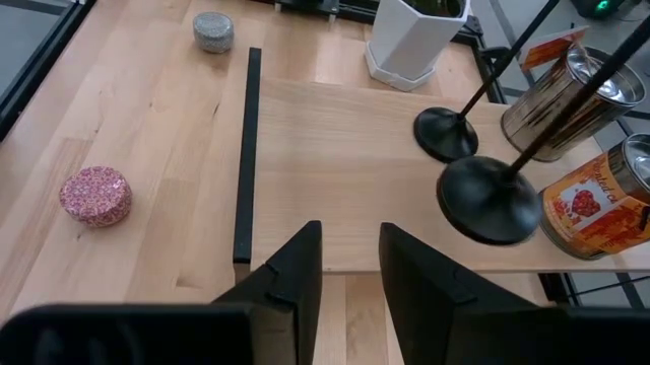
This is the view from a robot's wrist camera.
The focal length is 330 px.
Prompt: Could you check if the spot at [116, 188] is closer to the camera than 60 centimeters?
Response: Yes.

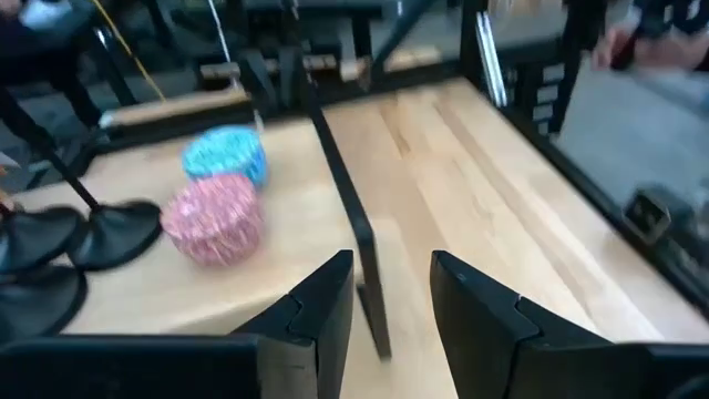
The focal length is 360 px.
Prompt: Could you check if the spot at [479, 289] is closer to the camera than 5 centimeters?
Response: No.

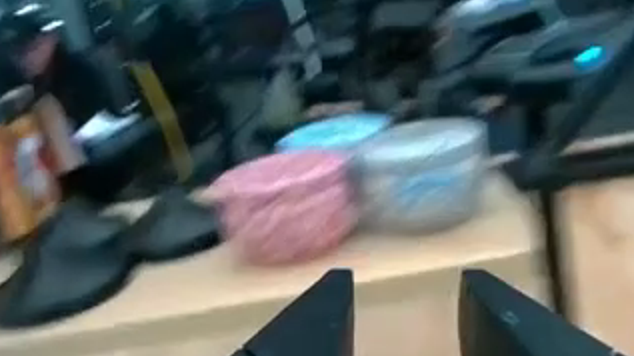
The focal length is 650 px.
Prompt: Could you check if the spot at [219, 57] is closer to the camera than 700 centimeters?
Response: Yes.

